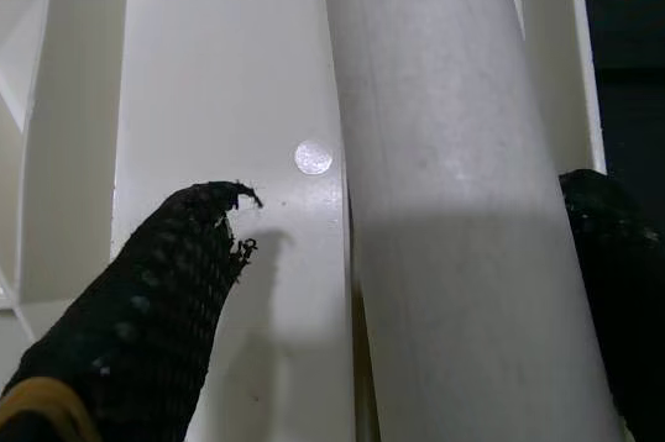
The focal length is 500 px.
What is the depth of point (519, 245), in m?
0.073
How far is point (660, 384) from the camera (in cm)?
6.5
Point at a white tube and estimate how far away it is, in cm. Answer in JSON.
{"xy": [491, 388], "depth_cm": 6.7}
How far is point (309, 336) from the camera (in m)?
0.145
